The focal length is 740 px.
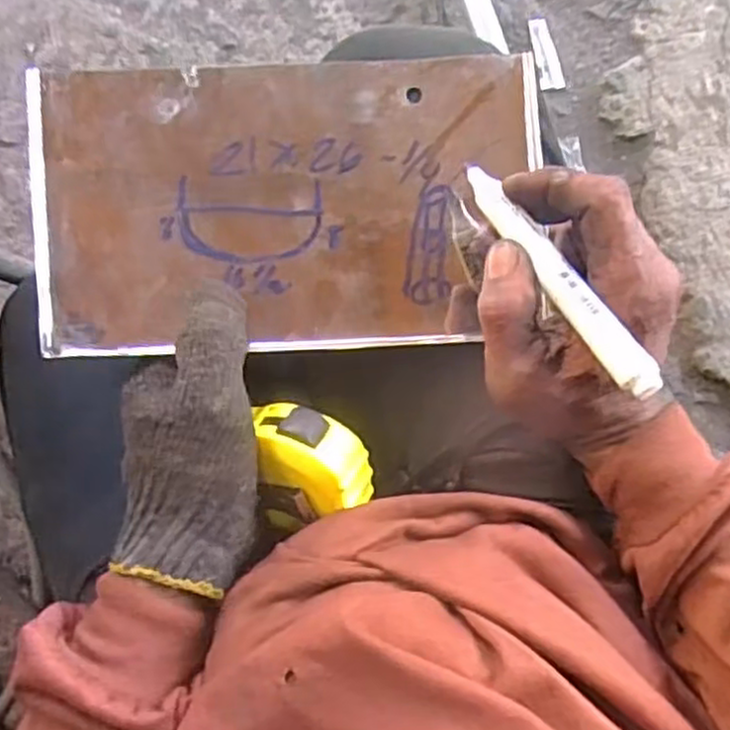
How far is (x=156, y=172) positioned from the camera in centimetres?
35.4

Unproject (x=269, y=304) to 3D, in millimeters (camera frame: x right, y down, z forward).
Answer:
(-45, -29, 353)

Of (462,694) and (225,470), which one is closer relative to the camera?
(462,694)

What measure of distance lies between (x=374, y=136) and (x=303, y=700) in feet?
0.827

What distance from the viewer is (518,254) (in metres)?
0.308

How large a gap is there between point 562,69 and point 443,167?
0.406 m

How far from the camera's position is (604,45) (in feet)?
2.287

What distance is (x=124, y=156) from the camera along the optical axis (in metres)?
0.354

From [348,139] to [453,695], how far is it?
0.249 meters

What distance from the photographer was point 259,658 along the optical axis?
0.917 ft

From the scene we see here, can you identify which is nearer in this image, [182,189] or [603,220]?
[603,220]

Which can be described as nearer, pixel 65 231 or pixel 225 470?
pixel 225 470

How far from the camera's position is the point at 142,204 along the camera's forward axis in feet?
1.157

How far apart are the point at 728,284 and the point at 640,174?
0.128 m

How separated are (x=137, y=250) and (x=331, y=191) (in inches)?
3.80

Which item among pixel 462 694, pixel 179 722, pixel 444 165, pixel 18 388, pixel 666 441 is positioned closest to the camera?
pixel 462 694

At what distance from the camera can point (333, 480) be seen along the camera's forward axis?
0.323 metres

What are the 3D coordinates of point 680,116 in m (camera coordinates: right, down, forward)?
(0.286, -0.226, 0.674)

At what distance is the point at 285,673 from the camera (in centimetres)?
27.7

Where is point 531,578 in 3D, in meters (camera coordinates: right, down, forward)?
(0.072, 0.092, 0.320)

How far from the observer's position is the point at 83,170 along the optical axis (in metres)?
0.351

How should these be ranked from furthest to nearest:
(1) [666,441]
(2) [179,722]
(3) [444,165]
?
(3) [444,165] → (1) [666,441] → (2) [179,722]

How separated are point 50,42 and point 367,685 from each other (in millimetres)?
613
